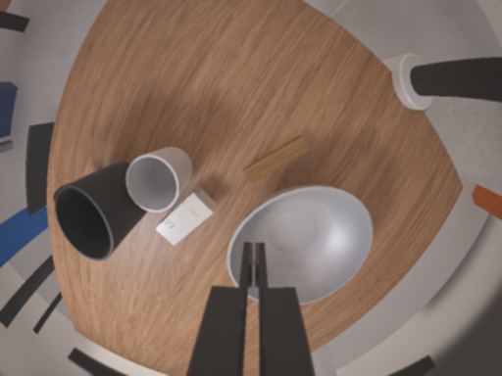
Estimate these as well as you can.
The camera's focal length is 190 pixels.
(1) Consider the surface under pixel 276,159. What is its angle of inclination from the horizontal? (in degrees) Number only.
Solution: 1
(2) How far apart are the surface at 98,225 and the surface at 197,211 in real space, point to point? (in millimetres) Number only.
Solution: 150
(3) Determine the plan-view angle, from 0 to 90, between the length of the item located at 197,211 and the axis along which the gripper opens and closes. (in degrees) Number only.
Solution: 41
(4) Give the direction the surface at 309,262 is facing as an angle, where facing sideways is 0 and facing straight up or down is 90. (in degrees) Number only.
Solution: 52
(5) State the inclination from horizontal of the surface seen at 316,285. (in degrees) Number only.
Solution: 67
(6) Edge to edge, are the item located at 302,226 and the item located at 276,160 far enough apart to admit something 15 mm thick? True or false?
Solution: true
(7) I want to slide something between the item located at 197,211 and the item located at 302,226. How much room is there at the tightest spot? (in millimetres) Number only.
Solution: 35
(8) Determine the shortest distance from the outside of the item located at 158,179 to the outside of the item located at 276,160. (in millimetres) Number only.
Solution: 63
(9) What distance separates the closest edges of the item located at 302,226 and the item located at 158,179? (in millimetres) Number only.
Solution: 68
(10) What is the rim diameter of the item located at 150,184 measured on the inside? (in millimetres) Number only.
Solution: 56
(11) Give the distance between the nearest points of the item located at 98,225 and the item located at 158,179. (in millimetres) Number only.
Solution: 13
